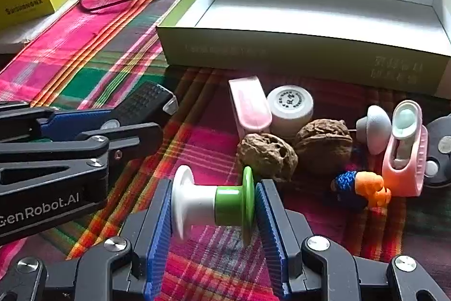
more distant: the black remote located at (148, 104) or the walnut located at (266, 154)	the black remote
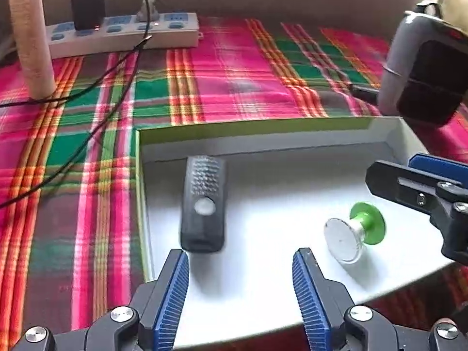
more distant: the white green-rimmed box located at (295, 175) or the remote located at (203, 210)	the white green-rimmed box
